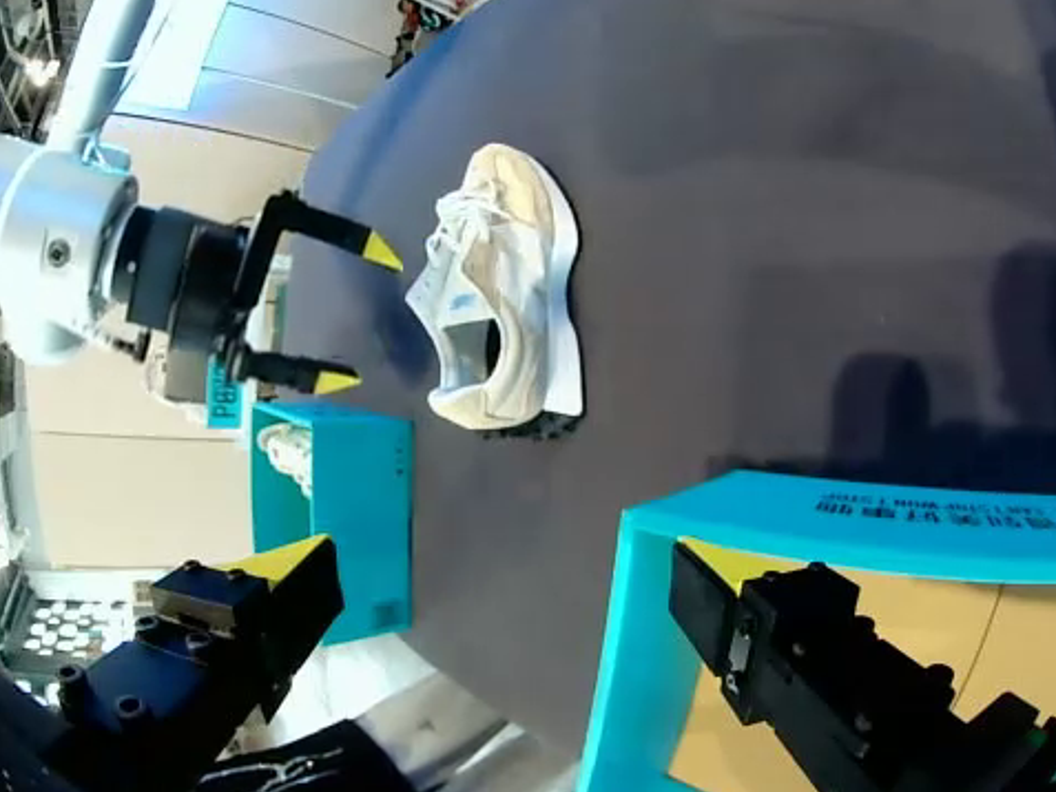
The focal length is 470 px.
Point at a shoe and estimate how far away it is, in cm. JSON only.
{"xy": [488, 297], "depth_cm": 35.2}
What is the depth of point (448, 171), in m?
0.580
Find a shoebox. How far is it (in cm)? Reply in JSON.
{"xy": [359, 507], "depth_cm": 54.0}
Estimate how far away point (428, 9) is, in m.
2.109
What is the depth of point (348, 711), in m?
2.627
